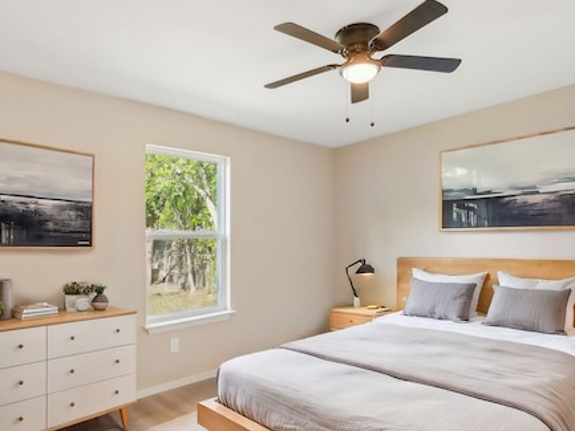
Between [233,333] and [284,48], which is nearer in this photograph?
[284,48]

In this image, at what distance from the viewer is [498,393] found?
173cm

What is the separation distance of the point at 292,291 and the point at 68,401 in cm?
253

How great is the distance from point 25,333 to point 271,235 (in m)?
2.46

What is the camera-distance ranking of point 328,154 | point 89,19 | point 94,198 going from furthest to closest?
point 328,154, point 94,198, point 89,19

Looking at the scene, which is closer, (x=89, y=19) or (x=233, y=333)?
(x=89, y=19)

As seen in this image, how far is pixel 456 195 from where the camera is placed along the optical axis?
388cm

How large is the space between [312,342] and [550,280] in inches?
81.3

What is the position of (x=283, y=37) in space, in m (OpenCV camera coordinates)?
(-0.02, -1.04, 2.41)

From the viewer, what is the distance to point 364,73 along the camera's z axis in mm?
2254

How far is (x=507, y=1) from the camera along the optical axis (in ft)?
6.78

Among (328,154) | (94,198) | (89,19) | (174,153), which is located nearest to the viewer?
(89,19)

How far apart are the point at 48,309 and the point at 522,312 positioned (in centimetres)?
332

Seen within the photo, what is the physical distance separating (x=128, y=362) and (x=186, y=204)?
155cm

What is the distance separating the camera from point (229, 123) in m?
4.07

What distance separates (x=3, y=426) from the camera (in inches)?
88.9

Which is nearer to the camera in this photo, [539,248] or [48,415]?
[48,415]

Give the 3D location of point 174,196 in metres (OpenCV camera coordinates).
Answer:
(-1.04, -0.17, 3.75)

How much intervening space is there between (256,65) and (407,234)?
2.46m

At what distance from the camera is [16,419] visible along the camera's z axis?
231 centimetres

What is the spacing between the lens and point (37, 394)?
94.0 inches

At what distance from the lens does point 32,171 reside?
113 inches

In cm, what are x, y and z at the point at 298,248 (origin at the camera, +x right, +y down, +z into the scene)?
(13, 39, 464)
